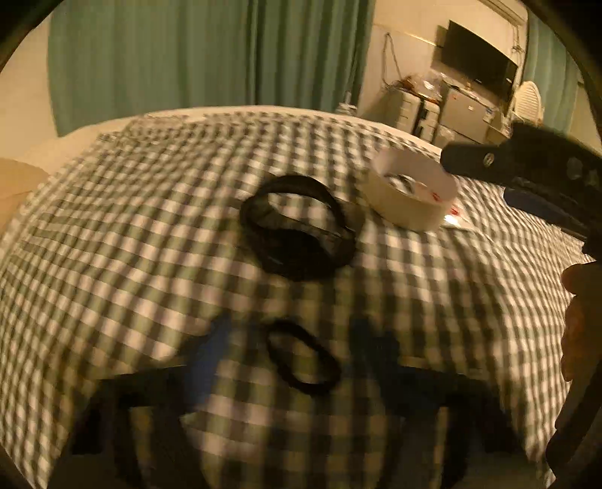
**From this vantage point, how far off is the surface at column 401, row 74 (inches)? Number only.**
46.5

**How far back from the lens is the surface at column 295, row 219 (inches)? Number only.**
6.5

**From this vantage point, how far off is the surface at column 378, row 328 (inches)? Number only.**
4.5

